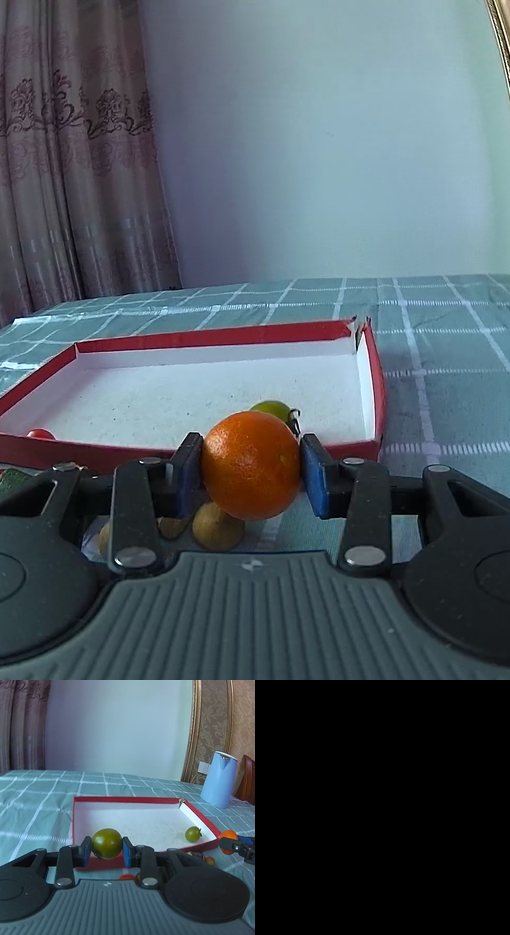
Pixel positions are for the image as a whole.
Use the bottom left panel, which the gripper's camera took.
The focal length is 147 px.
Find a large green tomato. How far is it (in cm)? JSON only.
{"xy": [107, 843], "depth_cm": 13.7}
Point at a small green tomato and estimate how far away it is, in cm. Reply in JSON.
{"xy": [192, 834], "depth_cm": 26.3}
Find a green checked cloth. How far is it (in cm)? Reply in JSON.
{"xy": [13, 805], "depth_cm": 32.3}
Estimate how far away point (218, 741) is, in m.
0.84
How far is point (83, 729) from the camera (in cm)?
109.6
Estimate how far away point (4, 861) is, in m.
0.17
